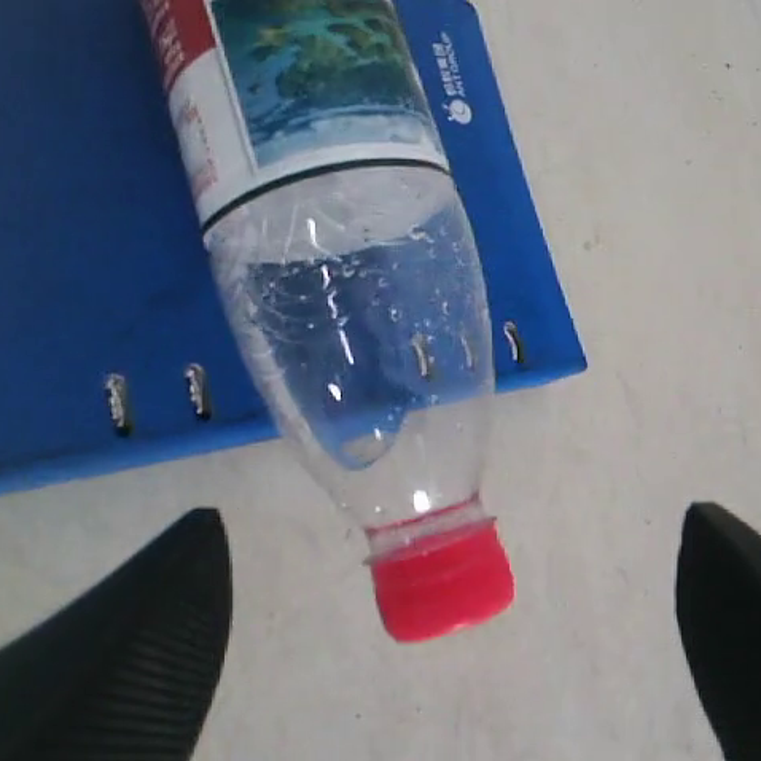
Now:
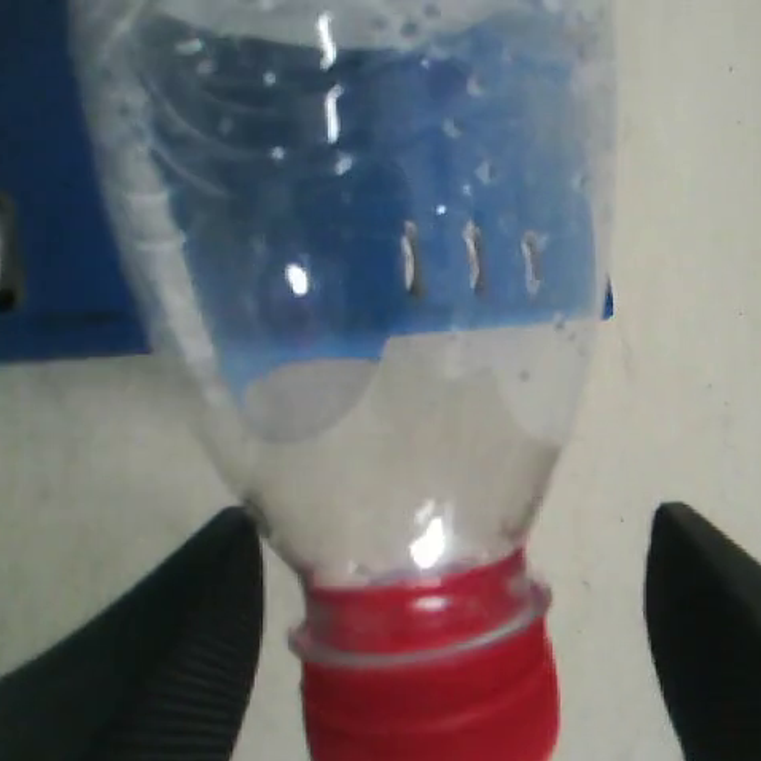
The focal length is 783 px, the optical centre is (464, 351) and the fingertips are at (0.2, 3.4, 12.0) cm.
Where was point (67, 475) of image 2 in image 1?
[246, 515]
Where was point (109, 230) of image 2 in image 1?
[248, 373]
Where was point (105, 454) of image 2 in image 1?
[264, 500]
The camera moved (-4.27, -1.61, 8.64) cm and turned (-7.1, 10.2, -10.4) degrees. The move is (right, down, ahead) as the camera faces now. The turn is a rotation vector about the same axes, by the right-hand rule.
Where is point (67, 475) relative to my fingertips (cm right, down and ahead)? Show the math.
In image 1: (246, 515)
Lens distortion: small
With the camera's turn undone = (246, 515) rotated by (7.1, -10.2, 10.4) degrees = (72, 367)
Parallax in y = 367 - 475 = -108 px
Pixels from centre = 367 - 351 = 16 px
Depth = (focal length * move down - pixels from centre * move ahead) / parallax = (783 * (-1.61) - 16 * 8.64) / (-108) = (-1260.63 - 138.24) / (-108) = -1398.87 / (-108) = 13.0 cm
Right of the camera = (x - centre x) * depth / focal length = (67 - 464) * 13.0 / 783 = -6.6 cm
Down from the camera = (y - centre y) * depth / focal length = (475 - 351) * 13.0 / 783 = 2.1 cm
Offset = (right, down, depth) - fingertips = (-6.6, 2.1, 13.0) - (0.2, 3.4, 12.0) = (-6.8, -1.3, 1.0) cm
Between the fingers? no
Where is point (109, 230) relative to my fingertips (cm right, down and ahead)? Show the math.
In image 1: (248, 373)
Lens distortion: small
With the camera's turn undone = (248, 373) rotated by (7.1, -10.2, 10.4) degrees = (95, 218)
Parallax in x = 95 - 109 = -14 px
Pixels from centre = 95 - 464 = -369 px
Depth = (focal length * move right - pixels from centre * move ahead) / parallax = (783 * (-4.27) - (-369) * 8.64) / (-14) = (-3343.41 - (-3188.16)) / (-14) = -155.25 / (-14) = 11.1 cm
Right of the camera = (x - centre x) * depth / focal length = (109 - 464) * 11.1 / 783 = -5.0 cm
Down from the camera = (y - centre y) * depth / focal length = (230 - 351) * 11.1 / 783 = -1.7 cm
Offset = (right, down, depth) - fingertips = (-5.0, -1.7, 11.1) - (0.2, 3.4, 12.0) = (-5.2, -5.1, -0.9) cm
Between the fingers? no
